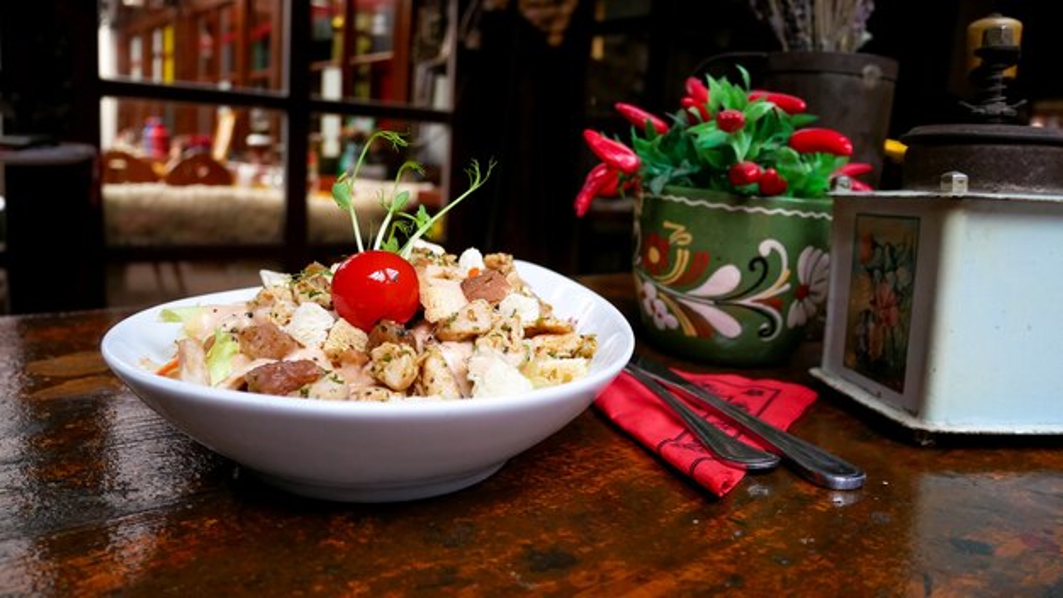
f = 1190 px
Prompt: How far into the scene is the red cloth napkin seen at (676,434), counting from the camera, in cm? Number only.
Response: 59.2

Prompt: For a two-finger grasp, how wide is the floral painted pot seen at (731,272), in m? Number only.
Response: 0.123

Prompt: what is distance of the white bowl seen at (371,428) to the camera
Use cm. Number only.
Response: 44.1

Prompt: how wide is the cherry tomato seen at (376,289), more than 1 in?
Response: Yes.

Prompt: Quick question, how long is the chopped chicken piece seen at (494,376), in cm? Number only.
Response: 2.8

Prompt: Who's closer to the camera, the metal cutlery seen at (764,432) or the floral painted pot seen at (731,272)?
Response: metal cutlery

